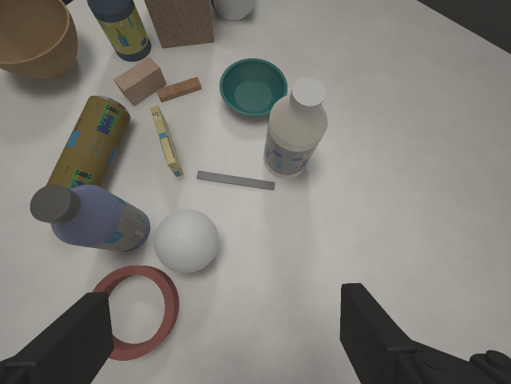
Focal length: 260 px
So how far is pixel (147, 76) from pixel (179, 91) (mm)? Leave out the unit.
46

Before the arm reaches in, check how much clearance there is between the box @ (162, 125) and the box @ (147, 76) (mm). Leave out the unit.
50

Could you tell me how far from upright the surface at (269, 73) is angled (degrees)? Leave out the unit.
37

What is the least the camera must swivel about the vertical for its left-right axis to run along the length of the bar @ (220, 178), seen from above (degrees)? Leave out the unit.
8

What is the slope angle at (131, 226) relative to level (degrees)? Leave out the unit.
90

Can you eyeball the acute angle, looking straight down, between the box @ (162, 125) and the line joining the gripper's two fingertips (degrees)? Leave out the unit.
71

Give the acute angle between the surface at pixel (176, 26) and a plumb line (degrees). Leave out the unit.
0

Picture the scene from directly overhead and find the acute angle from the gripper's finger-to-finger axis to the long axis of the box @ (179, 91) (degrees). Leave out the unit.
22

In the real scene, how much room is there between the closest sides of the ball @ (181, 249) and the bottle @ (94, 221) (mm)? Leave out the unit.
22

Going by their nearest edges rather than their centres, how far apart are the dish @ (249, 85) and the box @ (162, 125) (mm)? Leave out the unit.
85

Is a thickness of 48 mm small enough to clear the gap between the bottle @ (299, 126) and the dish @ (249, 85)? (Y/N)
N

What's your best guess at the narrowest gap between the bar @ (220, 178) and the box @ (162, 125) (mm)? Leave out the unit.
19

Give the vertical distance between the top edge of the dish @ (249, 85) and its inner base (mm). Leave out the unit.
21

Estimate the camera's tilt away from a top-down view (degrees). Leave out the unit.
17

